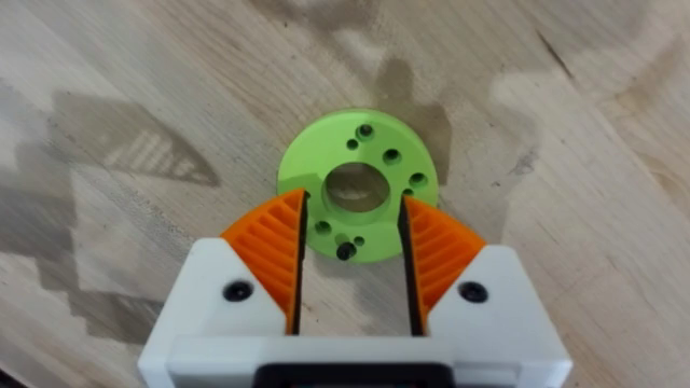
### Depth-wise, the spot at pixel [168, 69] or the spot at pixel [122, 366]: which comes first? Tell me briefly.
Looks like the spot at pixel [168, 69].

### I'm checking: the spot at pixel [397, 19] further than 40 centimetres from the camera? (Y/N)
N

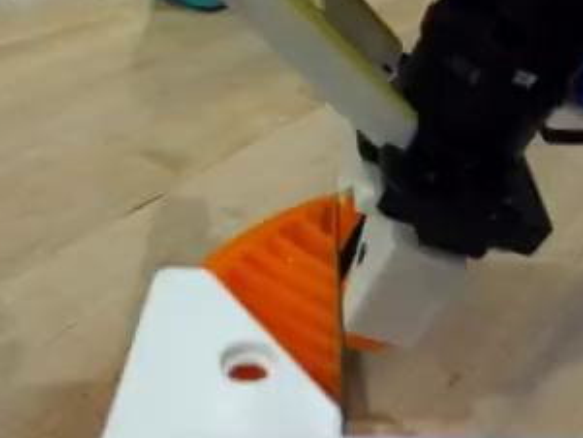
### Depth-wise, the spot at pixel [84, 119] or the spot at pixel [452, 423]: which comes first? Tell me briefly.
Looks like the spot at pixel [452, 423].

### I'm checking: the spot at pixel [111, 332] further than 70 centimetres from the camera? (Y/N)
N

